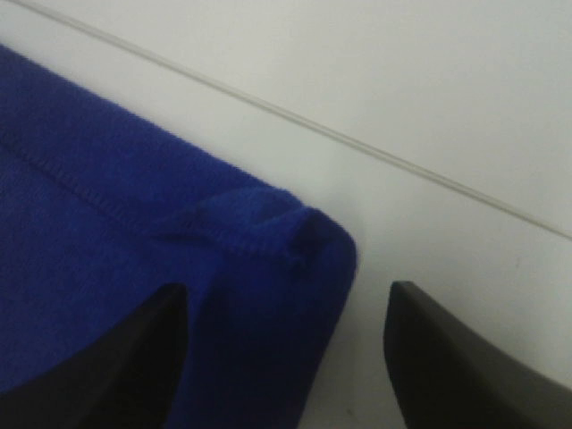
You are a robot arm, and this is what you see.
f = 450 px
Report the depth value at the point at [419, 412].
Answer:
roughly 9.9 centimetres
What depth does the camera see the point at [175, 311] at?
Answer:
roughly 10.6 centimetres
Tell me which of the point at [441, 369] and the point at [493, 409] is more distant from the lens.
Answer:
the point at [441, 369]
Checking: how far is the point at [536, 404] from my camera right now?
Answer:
roughly 6.6 centimetres
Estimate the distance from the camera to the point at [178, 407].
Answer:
roughly 13.4 centimetres
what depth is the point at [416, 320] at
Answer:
roughly 9.9 centimetres
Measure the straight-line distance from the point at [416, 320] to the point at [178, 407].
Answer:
roughly 7.8 centimetres
